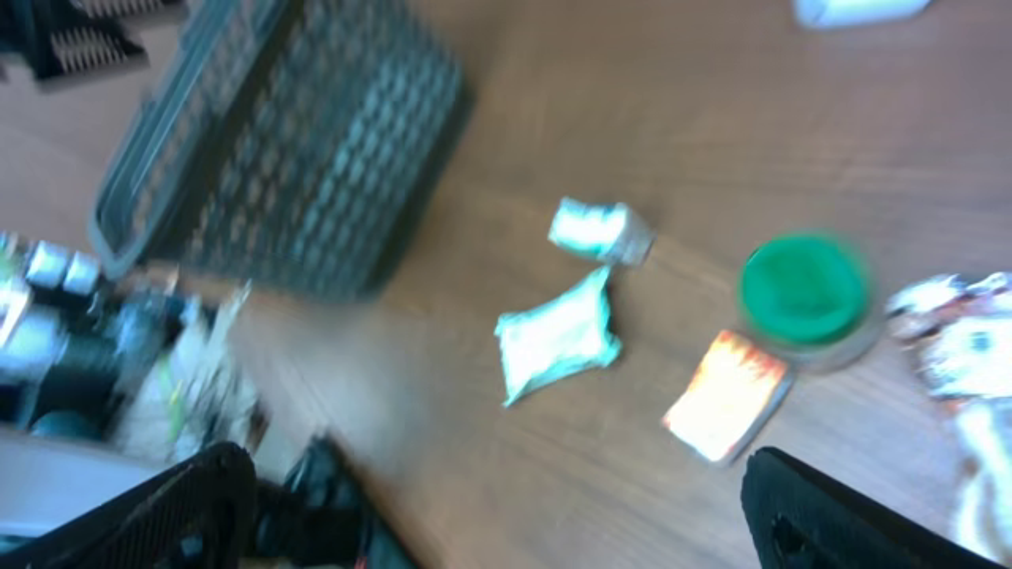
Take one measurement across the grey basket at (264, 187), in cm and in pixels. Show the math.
Physical size ≈ 38.1 cm
Edge pixels: (133, 127), (439, 156)
Size in pixels = √((439 - 133)² + (156 - 127)²) = 307 px
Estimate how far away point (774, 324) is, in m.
0.291
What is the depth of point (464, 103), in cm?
67.9
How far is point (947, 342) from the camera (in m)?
0.281
